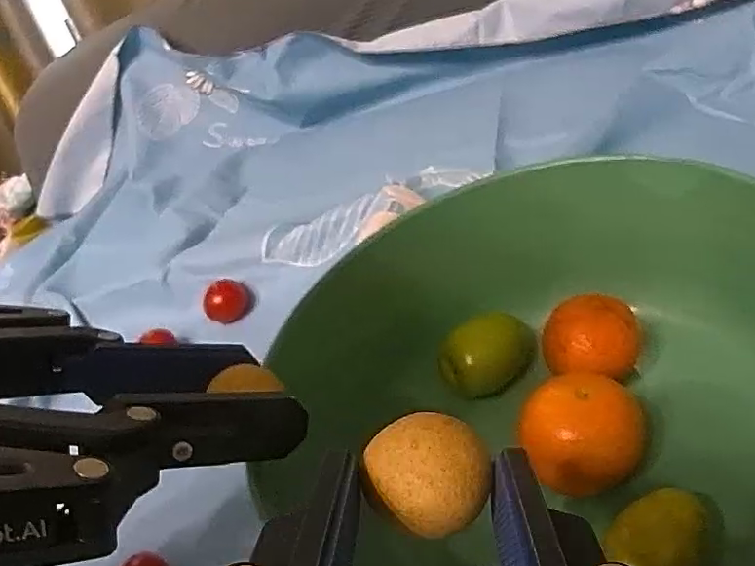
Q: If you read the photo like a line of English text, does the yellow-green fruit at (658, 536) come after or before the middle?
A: after
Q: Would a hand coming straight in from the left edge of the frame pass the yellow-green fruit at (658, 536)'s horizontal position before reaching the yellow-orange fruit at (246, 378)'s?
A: no
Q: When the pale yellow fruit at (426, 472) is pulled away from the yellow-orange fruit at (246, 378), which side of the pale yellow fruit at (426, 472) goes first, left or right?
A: right
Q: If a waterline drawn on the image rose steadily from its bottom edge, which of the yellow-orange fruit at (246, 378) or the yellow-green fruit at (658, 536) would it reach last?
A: the yellow-orange fruit
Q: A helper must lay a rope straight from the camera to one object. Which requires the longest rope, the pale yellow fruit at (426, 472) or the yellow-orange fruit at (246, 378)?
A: the yellow-orange fruit
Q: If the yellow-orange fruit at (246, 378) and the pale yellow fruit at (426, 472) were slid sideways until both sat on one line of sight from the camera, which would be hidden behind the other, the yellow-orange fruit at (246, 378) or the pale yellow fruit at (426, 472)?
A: the yellow-orange fruit
